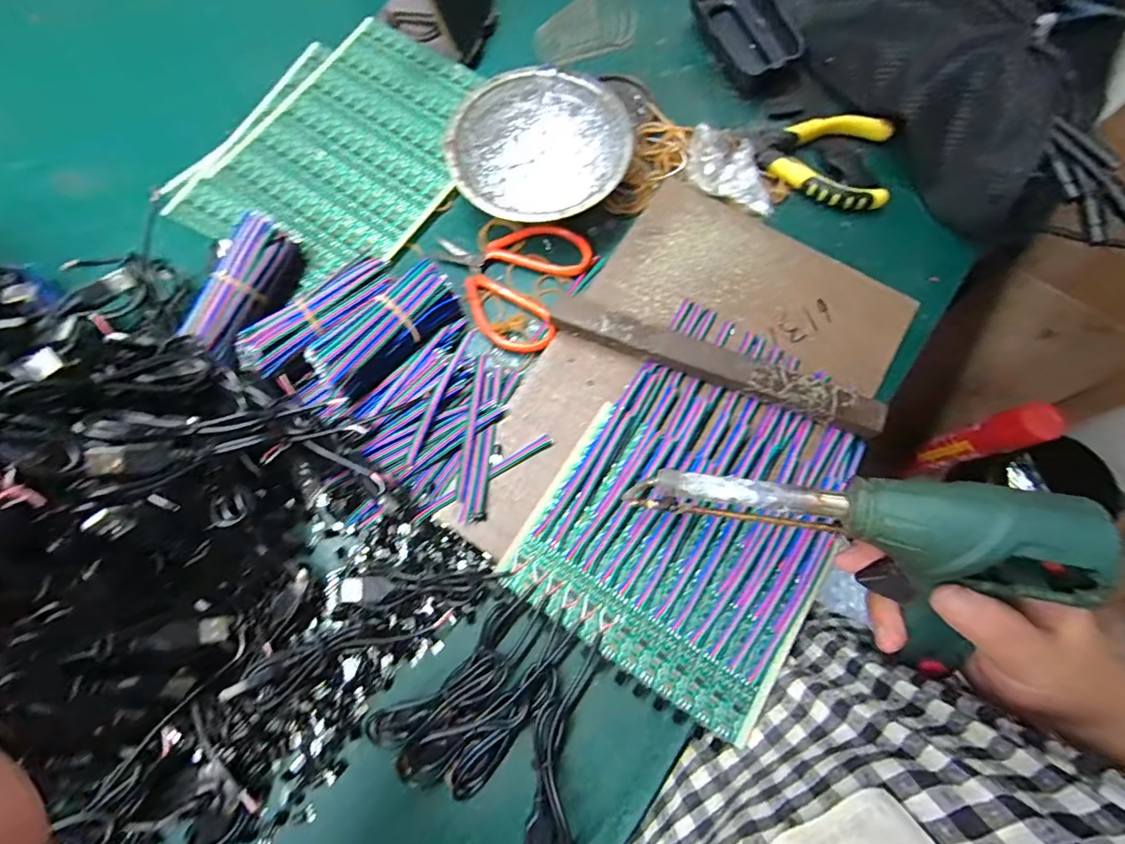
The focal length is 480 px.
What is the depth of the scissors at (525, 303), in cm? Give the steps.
Edges: (440, 258), (596, 257)
Actual size parallel to the image plane ≈ 11.1 cm
Apparent size = √((596 − 440)² + (258 − 257)²) = 156 px
Depth = focal length × actual size / apparent size = 480 × 11.1 / 156 = 34.2 cm
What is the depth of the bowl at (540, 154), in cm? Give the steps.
Edges: (445, 145), (635, 145)
Actual size parallel to the image plane ≈ 14.0 cm
Apparent size = 635 − 445 = 190 px
Depth = focal length × actual size / apparent size = 480 × 14.0 / 190 = 35.4 cm
